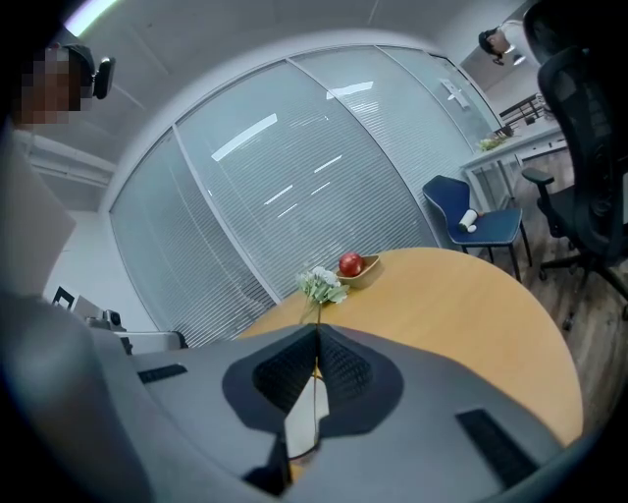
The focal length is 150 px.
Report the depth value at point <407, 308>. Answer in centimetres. That's 23.0 centimetres.
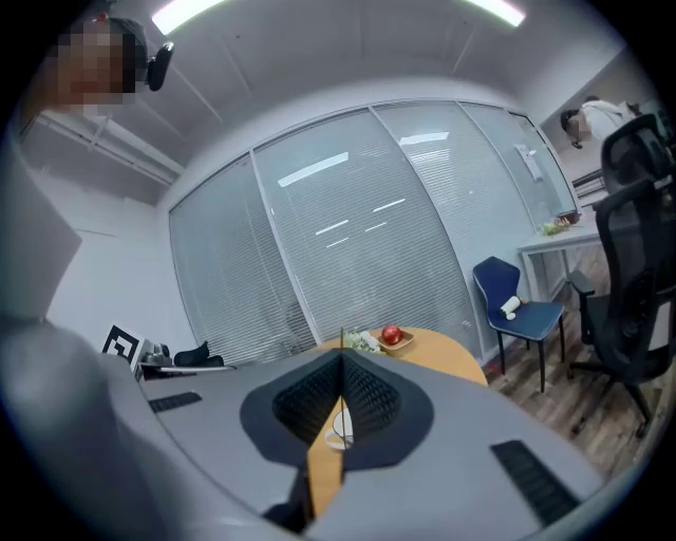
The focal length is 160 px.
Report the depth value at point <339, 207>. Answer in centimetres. That's 102.0 centimetres.
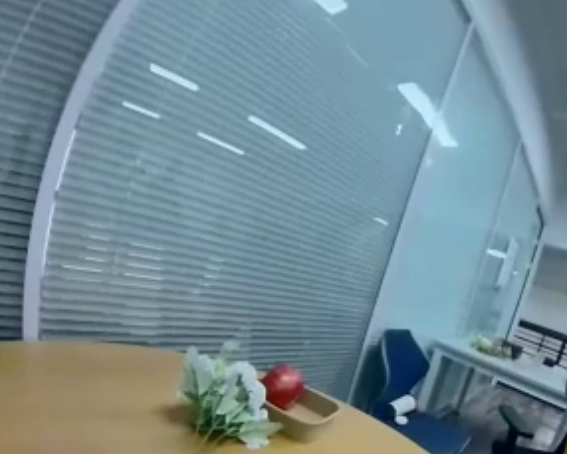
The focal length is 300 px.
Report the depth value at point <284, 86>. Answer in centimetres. That's 84.6 centimetres.
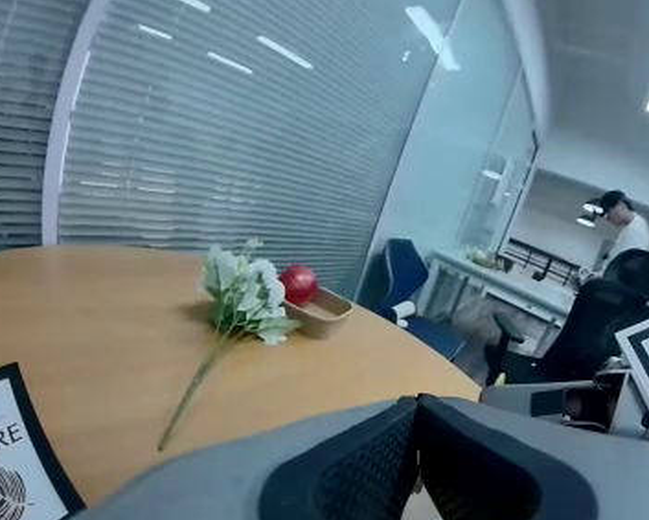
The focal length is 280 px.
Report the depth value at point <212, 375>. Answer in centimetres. That's 34.5 centimetres.
